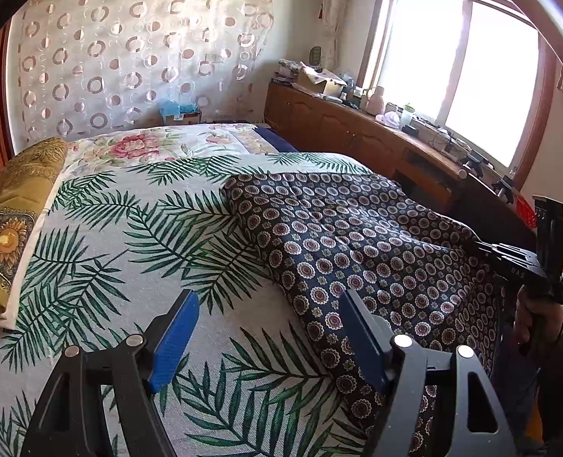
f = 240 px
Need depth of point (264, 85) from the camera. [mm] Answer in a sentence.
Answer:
The distance from the camera to point (264, 85) is 1821 mm.
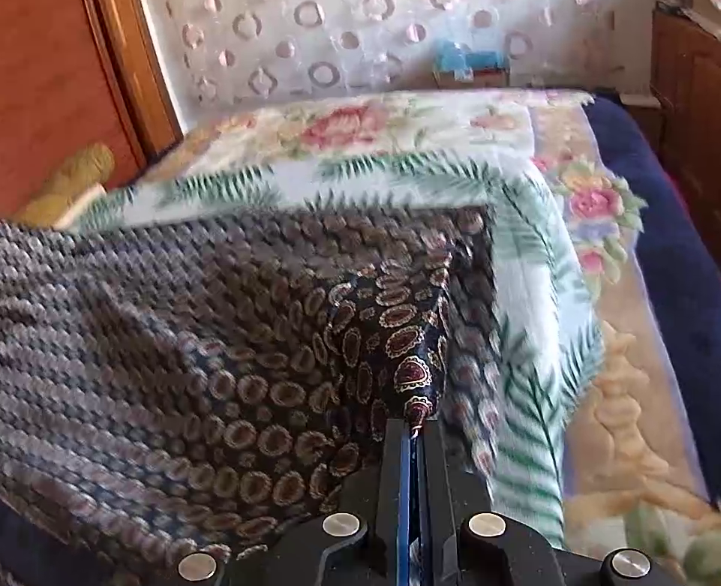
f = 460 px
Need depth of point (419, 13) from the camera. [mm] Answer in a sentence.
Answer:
The distance from the camera to point (419, 13) is 1686 mm.
